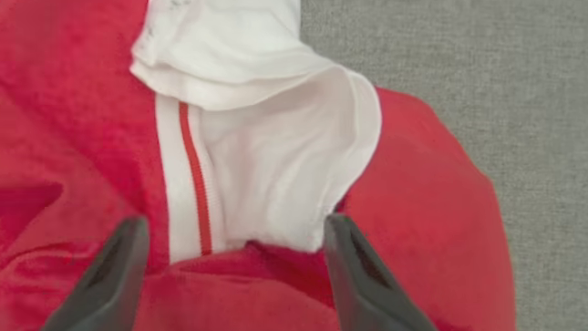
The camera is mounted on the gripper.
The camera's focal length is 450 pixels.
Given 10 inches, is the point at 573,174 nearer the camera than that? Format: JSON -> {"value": true}
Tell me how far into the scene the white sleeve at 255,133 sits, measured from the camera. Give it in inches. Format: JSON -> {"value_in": 5.2}
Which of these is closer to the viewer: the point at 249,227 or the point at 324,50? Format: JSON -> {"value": "point at 249,227"}
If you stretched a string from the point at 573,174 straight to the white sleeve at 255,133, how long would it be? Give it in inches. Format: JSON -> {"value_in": 5.2}
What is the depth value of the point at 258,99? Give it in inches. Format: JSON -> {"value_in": 5.1}
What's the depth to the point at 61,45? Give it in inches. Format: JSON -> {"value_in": 4.7}
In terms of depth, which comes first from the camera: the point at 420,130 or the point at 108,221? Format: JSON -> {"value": "point at 108,221"}
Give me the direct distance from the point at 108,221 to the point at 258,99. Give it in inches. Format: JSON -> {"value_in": 2.1}
